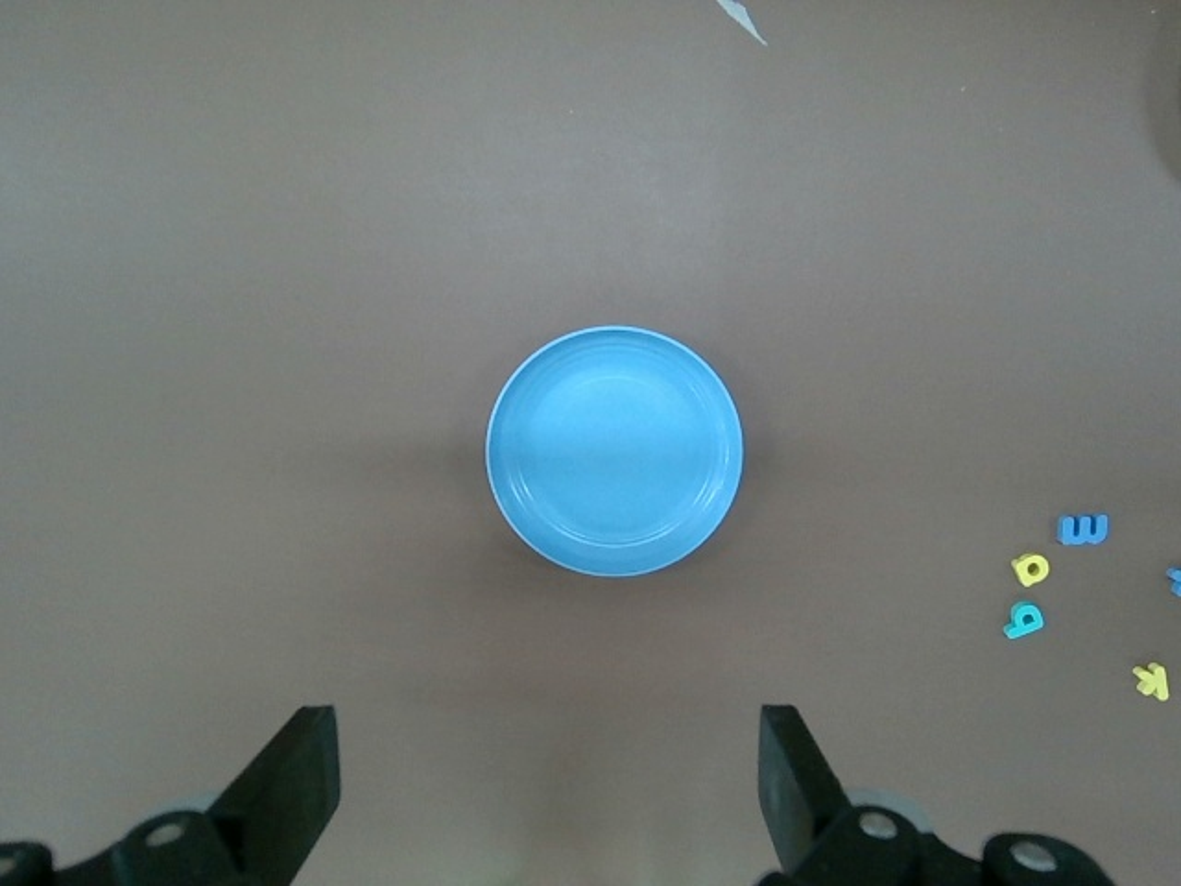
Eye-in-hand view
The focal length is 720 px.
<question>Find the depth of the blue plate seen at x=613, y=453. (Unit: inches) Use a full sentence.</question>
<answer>Relative to the camera, the blue plate seen at x=613, y=453 sits at a depth of 22.4 inches.</answer>
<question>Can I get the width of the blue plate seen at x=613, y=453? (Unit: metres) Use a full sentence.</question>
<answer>The width of the blue plate seen at x=613, y=453 is 0.196 metres.</answer>
